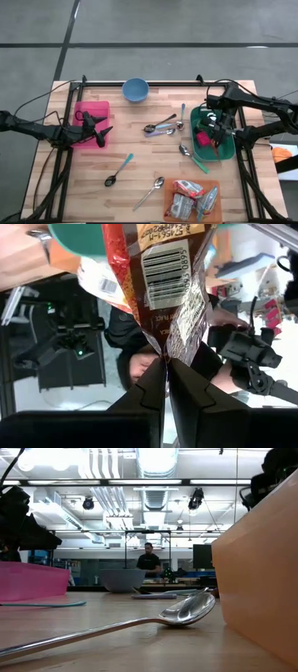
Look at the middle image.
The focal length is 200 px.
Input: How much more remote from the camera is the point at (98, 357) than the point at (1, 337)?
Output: Around 2.519m deeper.
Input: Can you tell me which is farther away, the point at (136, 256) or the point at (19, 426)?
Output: The point at (136, 256) is more distant.
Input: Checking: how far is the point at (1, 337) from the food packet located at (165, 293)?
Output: Best guess: 0.740m.
